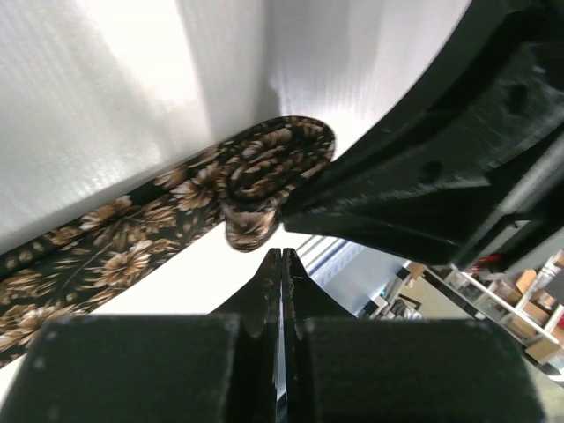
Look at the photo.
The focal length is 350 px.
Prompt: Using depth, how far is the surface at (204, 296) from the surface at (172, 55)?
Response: Around 15.4 centimetres, point to point.

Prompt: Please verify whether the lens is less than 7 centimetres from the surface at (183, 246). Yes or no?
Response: no

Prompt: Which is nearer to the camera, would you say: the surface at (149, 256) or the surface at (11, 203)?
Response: Looks like the surface at (11, 203).

